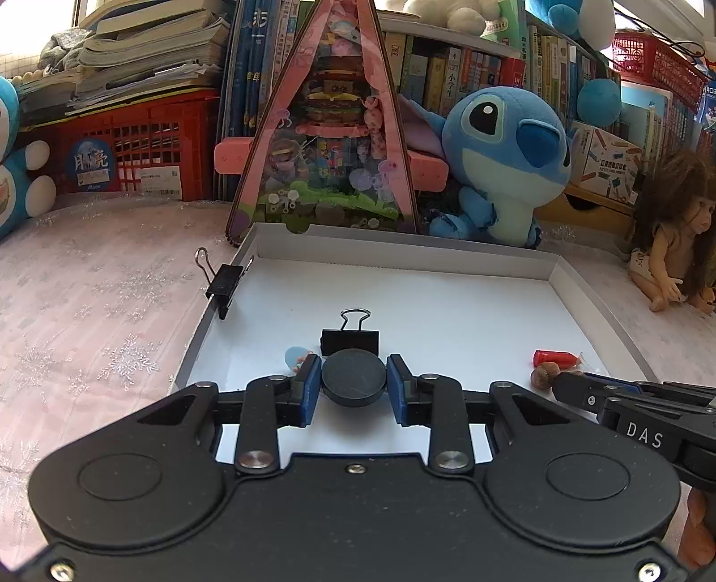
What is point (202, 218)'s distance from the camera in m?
0.329

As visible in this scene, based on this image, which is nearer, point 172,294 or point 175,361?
point 175,361

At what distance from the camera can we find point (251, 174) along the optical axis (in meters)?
0.274

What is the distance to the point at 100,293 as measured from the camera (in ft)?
0.701

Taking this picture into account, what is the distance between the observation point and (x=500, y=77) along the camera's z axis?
0.334m

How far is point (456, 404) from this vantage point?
8.5cm

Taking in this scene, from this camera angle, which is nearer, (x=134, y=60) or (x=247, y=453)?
(x=247, y=453)

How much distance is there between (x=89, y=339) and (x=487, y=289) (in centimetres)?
32.6

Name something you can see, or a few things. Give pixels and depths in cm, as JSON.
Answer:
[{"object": "black round disc", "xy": [355, 376], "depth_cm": 15.5}, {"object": "black binder clip", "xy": [350, 340], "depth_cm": 18.6}, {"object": "white shallow box", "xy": [403, 254], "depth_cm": 29.3}, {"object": "Stitch plush", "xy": [501, 156], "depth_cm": 26.6}, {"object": "pink triangular toy house", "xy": [322, 134], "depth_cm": 27.3}]

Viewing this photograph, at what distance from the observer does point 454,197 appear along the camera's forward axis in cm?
32.2

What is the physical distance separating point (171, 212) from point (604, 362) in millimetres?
459

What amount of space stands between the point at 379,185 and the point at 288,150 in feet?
0.286

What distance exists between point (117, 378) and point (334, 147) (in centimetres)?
24.8

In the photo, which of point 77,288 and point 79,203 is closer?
point 77,288

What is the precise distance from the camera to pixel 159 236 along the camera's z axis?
0.292 meters

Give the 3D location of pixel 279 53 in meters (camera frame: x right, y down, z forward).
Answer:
(-0.086, -0.255, 0.302)

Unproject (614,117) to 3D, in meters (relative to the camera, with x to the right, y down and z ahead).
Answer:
(0.377, -0.241, 0.333)

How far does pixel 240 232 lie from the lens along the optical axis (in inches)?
11.67
